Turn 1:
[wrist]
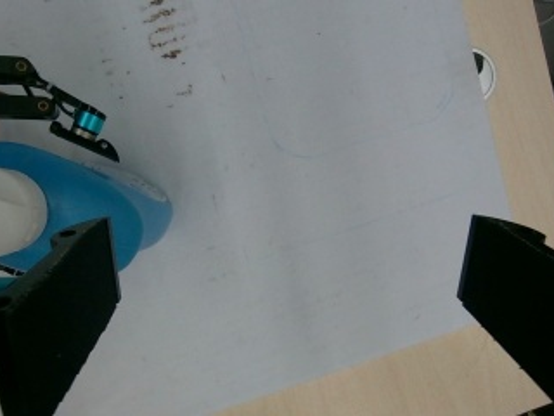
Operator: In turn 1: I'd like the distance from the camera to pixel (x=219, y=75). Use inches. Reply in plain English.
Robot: Judging by eye, pixel (x=219, y=75) is 12.6 inches from the camera.
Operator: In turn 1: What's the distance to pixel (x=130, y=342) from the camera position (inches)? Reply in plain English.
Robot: Pixel (x=130, y=342) appears at a camera distance of 12.5 inches.
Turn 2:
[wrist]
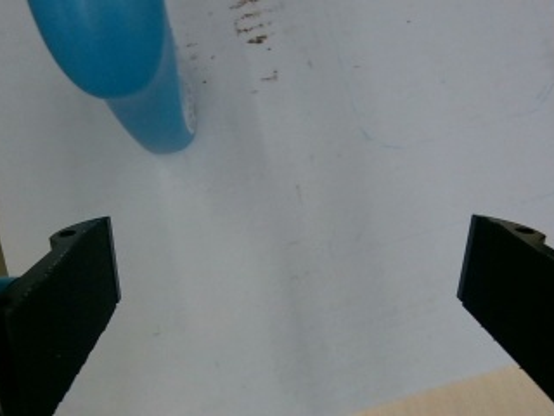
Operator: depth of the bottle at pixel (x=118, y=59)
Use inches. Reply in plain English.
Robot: From where the picture was taken, the bottle at pixel (x=118, y=59) is about 5.6 inches away.
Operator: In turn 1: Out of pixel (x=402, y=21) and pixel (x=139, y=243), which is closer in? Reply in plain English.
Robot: Checking pixel (x=402, y=21) against pixel (x=139, y=243), the one with less depth is pixel (x=139, y=243).
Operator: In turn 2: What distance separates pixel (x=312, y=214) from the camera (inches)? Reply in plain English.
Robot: Pixel (x=312, y=214) appears at a camera distance of 12.1 inches.
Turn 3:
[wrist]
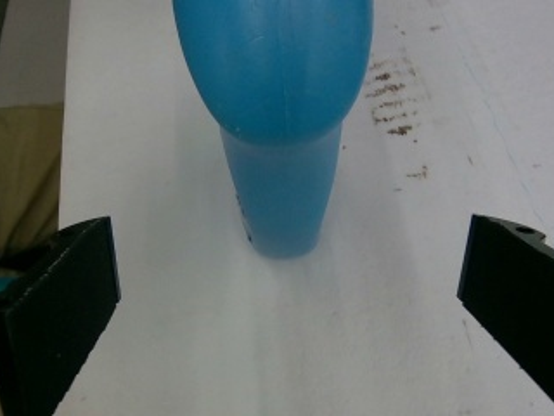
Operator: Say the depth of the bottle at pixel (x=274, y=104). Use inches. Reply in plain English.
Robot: The bottle at pixel (x=274, y=104) sits 3.6 inches from the camera.
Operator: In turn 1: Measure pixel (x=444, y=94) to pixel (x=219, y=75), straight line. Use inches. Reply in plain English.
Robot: distance from pixel (x=444, y=94) to pixel (x=219, y=75) is roughly 8.1 inches
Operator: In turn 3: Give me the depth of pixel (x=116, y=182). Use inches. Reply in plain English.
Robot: From where the picture was taken, pixel (x=116, y=182) is about 10.0 inches away.
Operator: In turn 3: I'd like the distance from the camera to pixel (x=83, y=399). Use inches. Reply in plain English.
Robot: The camera is separated from pixel (x=83, y=399) by 8.1 inches.
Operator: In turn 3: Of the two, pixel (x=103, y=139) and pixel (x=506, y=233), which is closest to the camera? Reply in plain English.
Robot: Comparing how far pixel (x=103, y=139) and pixel (x=506, y=233) are from the camera, the nearer is pixel (x=506, y=233).
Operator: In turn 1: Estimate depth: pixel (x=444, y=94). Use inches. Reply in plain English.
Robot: The depth at pixel (x=444, y=94) is 14.0 inches.
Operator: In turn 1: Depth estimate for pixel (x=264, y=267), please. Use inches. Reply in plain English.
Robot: In camera coordinates, pixel (x=264, y=267) has a depth of 13.2 inches.
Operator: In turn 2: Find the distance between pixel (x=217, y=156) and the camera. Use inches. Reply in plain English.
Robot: Looking through the camera, pixel (x=217, y=156) is about 11.8 inches away.
